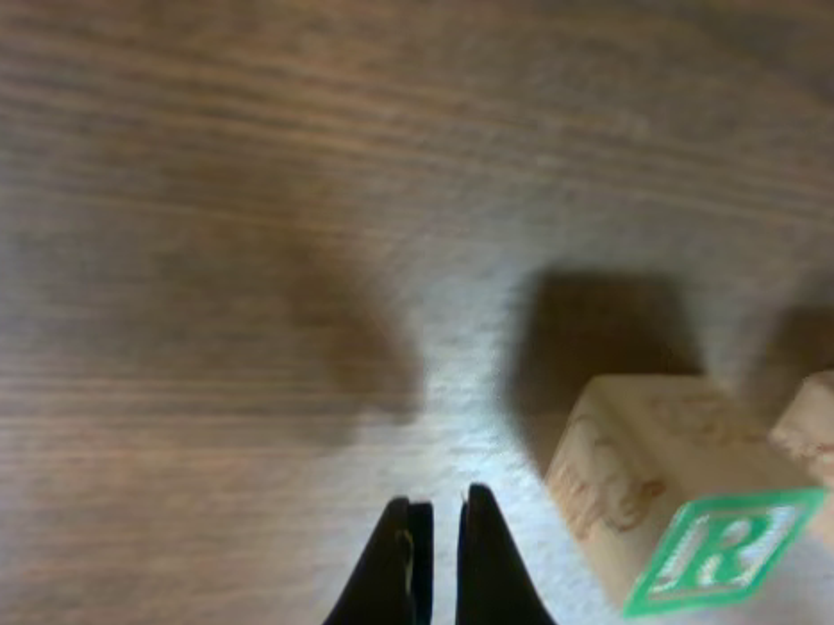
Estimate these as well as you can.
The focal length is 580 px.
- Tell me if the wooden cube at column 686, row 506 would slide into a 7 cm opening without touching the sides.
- Yep.
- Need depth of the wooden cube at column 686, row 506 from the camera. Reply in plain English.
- Roughly 8.7 cm from the viewpoint.
